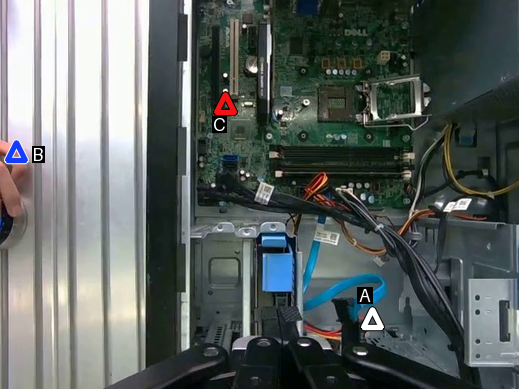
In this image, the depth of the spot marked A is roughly 37.8 centimetres.
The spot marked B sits 36.7 centimetres from the camera.
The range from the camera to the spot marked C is 36.4 centimetres.
